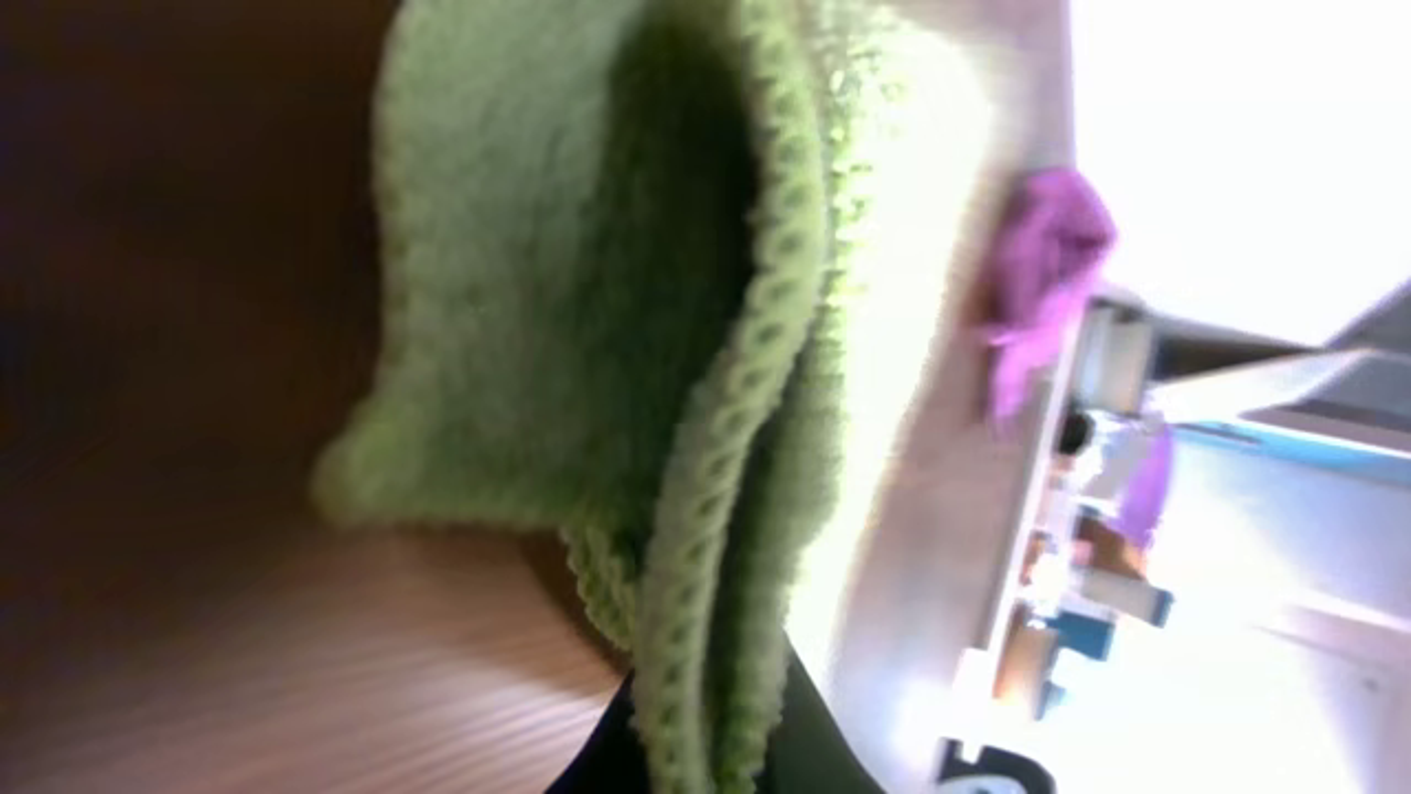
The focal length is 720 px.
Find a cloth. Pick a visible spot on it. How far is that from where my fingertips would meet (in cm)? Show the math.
Where the fingertips would meet: pixel (704, 652), depth ≈ 9.5 cm
Cloth: pixel (1054, 239), depth ≈ 46.3 cm
Ahead = object depth - fingertip depth = 46.3 - 9.5 = 36.8 cm
Right of the fingertips ≈ 22.4 cm
Down from the fingertips ≈ -13.8 cm
Distance = sqrt(ahead^2 + right^2 + down^2) = sqrt(36.8^2 + 22.4^2 + (-13.8)^2) = 45.2 cm
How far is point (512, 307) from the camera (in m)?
0.097
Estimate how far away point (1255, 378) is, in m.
1.353
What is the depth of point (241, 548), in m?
0.088
